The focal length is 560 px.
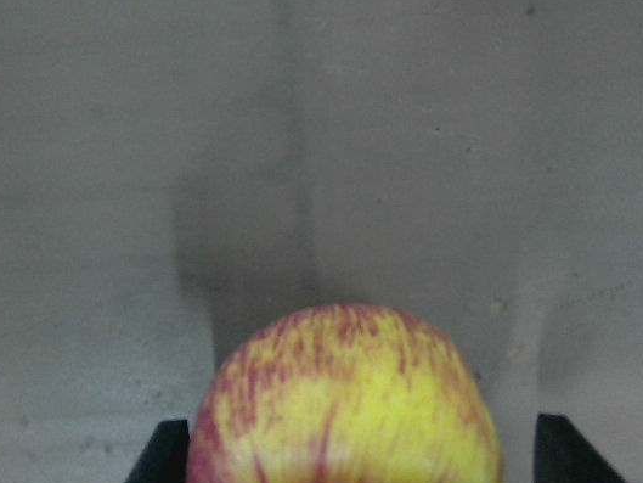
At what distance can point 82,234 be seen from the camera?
0.489 feet

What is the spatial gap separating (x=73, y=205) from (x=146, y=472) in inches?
2.77

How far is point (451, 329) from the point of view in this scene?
154mm

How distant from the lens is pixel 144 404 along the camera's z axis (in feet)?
0.52

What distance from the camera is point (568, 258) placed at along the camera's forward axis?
0.15 m

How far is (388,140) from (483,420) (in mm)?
72

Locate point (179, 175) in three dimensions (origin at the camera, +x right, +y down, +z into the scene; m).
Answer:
(-0.037, -0.017, 0.146)

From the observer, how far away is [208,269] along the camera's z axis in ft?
0.49

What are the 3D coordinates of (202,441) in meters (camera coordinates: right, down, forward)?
(-0.022, 0.036, 0.104)

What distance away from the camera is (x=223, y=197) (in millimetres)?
147

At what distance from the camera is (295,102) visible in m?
0.14

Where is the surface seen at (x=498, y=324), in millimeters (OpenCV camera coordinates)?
(48, 23, 154)

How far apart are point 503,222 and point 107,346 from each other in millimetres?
112

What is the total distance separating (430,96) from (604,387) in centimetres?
9.4

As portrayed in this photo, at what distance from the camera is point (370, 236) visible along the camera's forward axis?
149mm

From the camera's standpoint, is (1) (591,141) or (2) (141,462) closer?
(2) (141,462)

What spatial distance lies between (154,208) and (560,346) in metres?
0.12

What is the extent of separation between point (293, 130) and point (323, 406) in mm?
74

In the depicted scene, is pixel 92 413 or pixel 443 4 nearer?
pixel 443 4

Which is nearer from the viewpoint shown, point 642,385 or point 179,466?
point 179,466

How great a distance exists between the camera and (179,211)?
0.485ft
